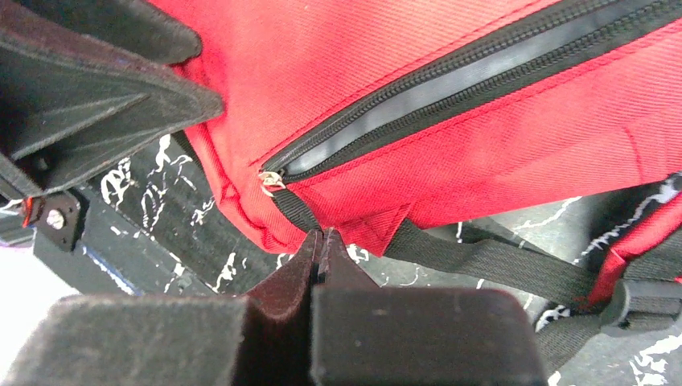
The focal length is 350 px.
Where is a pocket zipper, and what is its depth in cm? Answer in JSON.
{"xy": [576, 30], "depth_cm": 10.7}
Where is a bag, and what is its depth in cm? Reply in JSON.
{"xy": [425, 114], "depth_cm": 13.1}
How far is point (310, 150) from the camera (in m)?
0.145
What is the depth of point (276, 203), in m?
0.158
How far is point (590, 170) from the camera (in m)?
0.145
